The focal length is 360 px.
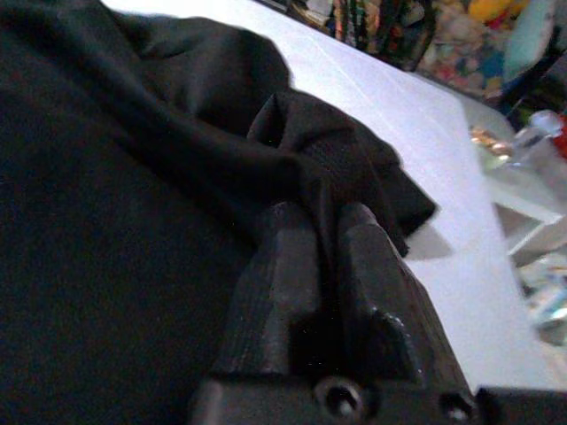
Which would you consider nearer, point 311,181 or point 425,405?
point 425,405

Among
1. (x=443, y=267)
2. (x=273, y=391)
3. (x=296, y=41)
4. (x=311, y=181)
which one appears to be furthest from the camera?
(x=296, y=41)

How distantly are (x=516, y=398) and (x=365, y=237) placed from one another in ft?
0.115

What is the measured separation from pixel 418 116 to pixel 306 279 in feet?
1.726

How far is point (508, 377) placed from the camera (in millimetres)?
247

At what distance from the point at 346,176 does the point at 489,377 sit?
22.1 cm

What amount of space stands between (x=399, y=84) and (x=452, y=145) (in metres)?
0.158

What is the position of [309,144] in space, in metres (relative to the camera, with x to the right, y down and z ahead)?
(0.007, -0.018, 0.103)

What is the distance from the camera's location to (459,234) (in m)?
0.351

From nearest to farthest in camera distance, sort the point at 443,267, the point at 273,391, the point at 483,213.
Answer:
1. the point at 273,391
2. the point at 443,267
3. the point at 483,213

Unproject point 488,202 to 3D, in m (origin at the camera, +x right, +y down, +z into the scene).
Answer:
(0.242, -0.008, 0.424)

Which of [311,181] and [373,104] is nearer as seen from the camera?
[311,181]

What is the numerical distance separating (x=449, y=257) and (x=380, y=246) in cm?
28.4

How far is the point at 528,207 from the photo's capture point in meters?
1.070

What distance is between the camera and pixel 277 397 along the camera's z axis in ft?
0.179

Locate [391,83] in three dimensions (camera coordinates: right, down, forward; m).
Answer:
(0.175, -0.204, 0.585)

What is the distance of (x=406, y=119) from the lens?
506mm

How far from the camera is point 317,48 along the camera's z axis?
0.569 meters

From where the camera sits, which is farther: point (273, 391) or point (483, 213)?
point (483, 213)

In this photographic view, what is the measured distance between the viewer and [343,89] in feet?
1.611

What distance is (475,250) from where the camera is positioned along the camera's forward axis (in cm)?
34.3

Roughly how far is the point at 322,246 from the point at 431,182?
36.8cm

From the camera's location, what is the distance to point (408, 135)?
1.541ft
